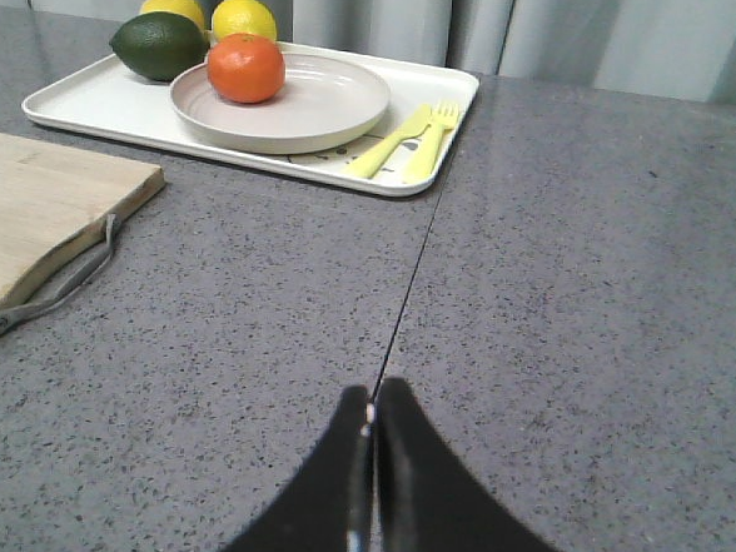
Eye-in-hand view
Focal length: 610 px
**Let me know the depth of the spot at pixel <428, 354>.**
The estimated depth of the spot at pixel <428, 354> from the camera is 0.347 m.

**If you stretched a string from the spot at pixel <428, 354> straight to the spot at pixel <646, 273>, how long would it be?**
Between the spot at pixel <428, 354> and the spot at pixel <646, 273>, the distance is 0.174 m.

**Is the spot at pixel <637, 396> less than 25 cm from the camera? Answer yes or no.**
No.

